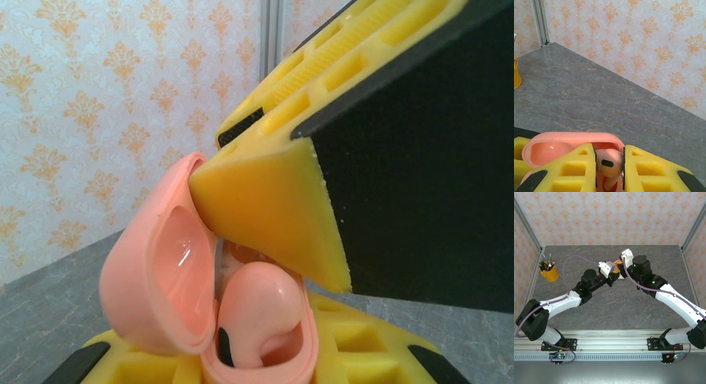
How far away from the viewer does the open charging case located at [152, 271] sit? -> 5.0 cm
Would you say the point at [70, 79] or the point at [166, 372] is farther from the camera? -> The point at [70, 79]
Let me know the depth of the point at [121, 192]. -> 55.3 cm
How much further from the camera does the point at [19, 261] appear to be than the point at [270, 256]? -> 38.9 cm
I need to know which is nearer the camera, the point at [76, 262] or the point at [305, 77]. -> The point at [305, 77]
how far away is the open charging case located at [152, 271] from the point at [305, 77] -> 5.4 cm
